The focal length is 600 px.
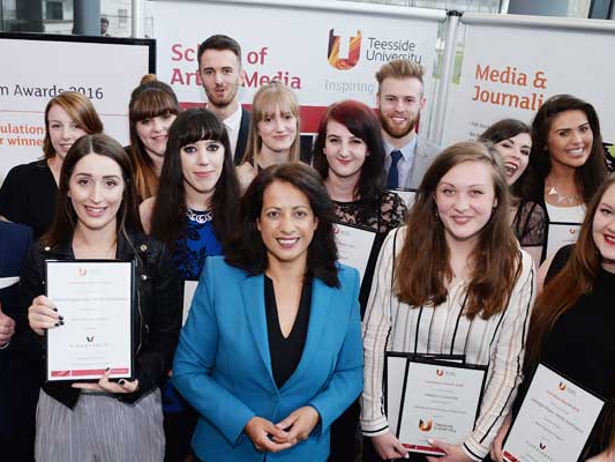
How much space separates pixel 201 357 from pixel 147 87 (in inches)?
69.5

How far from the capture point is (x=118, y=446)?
2.15 meters

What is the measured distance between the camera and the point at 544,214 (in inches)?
122

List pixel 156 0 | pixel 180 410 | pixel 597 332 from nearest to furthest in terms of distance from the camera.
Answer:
pixel 597 332 < pixel 180 410 < pixel 156 0

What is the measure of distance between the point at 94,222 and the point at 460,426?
157 cm

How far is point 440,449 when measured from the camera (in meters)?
2.32

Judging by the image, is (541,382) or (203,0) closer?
(541,382)

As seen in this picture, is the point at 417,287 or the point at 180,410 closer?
the point at 417,287

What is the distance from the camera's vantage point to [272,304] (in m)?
2.19

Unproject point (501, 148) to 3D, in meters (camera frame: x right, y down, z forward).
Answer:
(0.99, -0.42, 3.08)

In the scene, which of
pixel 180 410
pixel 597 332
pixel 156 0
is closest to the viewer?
pixel 597 332

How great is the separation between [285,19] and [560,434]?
3740 millimetres

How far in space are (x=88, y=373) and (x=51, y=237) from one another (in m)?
0.54

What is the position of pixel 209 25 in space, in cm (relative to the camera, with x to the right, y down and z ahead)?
(-75, -157, 460)

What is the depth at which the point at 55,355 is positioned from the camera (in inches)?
81.2

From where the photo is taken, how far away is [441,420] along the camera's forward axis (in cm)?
227

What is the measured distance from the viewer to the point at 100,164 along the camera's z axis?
2221mm

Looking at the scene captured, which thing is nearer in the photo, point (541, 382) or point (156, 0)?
point (541, 382)

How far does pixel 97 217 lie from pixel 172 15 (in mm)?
2825

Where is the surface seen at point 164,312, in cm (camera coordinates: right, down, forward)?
(-55, 31, 231)

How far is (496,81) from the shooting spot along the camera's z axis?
15.0ft

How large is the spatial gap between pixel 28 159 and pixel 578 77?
12.9 ft

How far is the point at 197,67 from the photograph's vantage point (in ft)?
15.2
